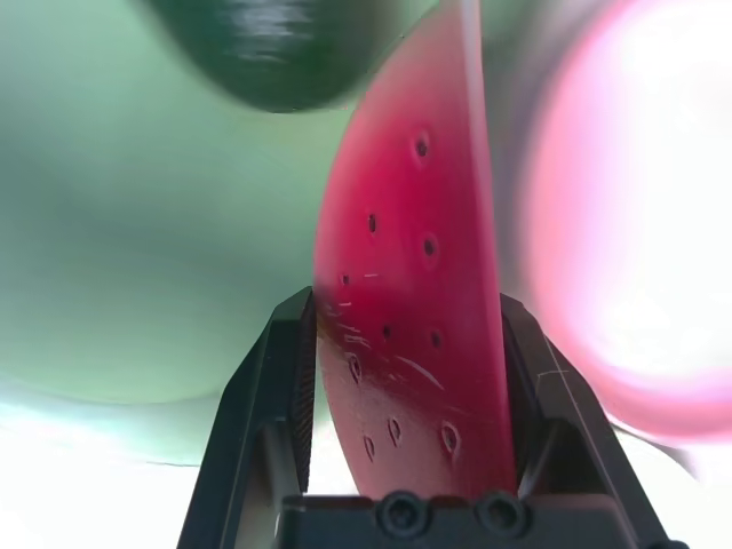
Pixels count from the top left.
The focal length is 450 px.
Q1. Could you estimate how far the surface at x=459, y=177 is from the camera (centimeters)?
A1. around 6.9 centimeters

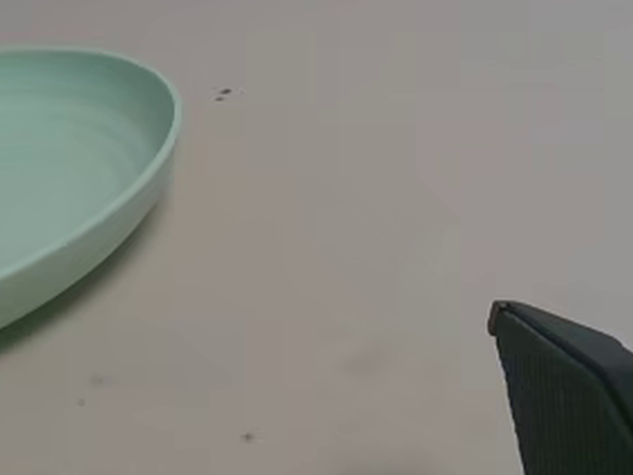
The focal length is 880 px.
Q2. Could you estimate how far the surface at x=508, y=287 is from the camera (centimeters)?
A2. around 22.0 centimeters

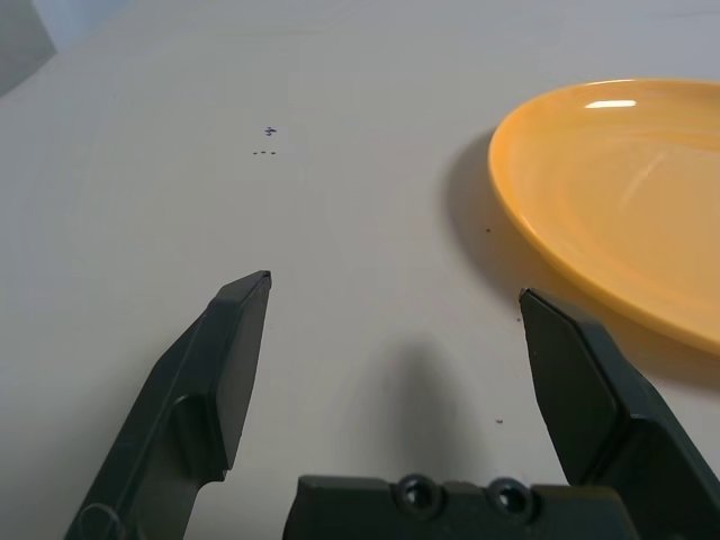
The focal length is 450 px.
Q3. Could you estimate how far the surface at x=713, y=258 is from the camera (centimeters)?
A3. around 18.7 centimeters

